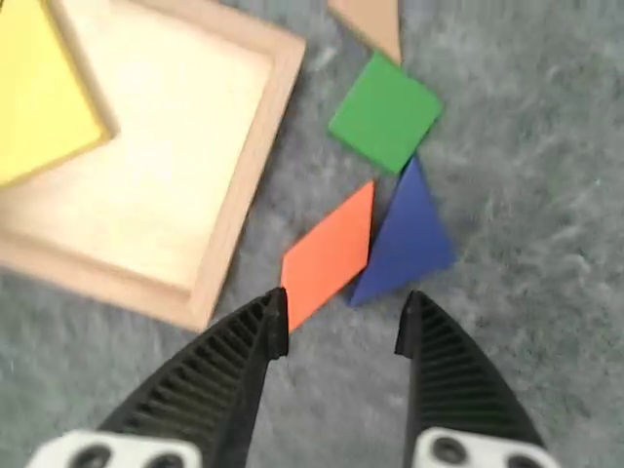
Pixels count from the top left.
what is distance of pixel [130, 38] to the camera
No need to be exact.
0.18 meters
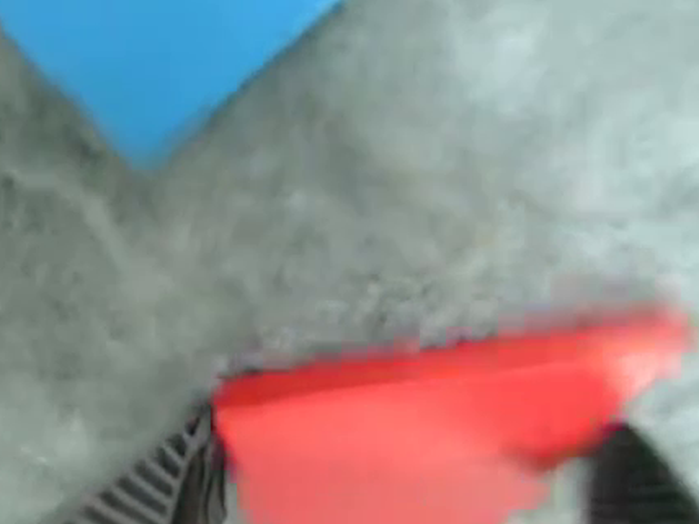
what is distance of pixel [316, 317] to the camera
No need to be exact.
0.11 meters
